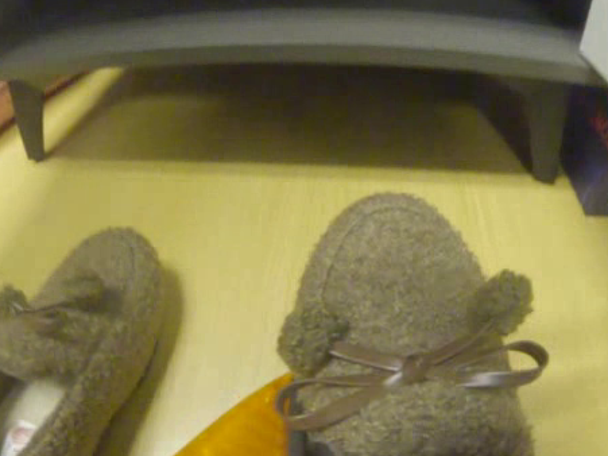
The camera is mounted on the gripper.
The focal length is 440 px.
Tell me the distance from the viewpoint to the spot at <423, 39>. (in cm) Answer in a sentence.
The spot at <423, 39> lies at roughly 23.5 cm from the camera.
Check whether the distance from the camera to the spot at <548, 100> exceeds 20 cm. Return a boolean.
True
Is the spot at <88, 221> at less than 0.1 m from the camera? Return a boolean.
False
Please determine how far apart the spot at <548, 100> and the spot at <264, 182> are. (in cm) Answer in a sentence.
A straight line from the spot at <548, 100> to the spot at <264, 182> would be 22.1 cm long.
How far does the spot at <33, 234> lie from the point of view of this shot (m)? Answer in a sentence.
Relative to the camera, the spot at <33, 234> sits at a depth of 0.295 m.
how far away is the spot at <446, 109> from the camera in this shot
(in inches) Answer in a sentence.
The camera is separated from the spot at <446, 109> by 14.9 in.
